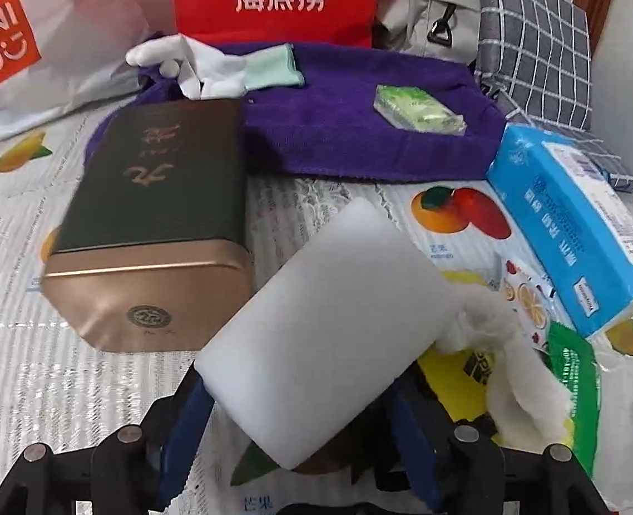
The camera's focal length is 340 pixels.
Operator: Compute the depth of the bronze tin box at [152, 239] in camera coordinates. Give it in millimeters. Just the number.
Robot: 104
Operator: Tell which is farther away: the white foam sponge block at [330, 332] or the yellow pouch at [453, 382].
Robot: yellow pouch
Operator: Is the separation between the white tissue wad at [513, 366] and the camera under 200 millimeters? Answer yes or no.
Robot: yes
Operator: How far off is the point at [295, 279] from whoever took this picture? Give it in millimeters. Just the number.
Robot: 97
